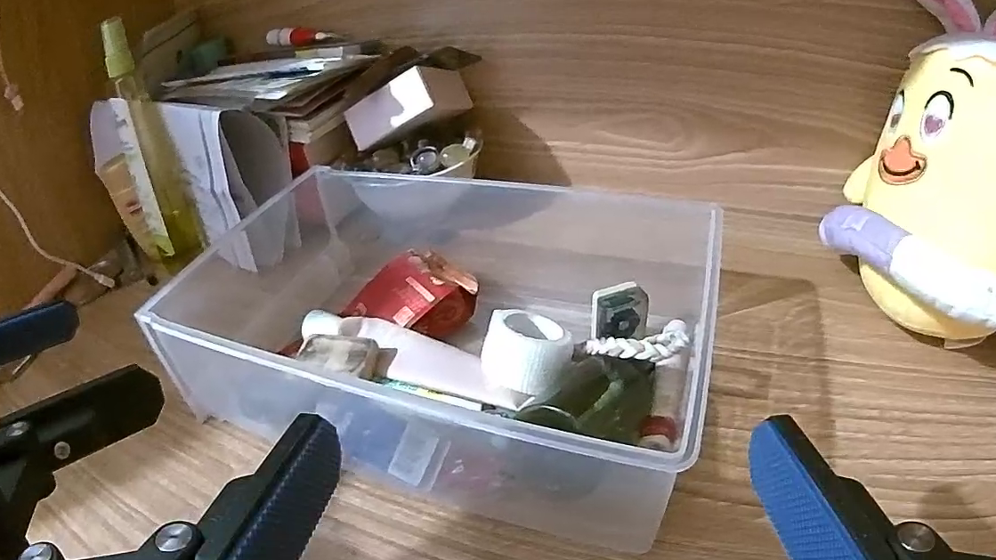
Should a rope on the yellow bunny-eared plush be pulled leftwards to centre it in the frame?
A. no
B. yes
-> B. yes
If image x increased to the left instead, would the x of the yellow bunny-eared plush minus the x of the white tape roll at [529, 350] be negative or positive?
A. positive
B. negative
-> B. negative
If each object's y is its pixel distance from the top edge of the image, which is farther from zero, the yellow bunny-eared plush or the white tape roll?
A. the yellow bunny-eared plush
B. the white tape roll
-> B. the white tape roll
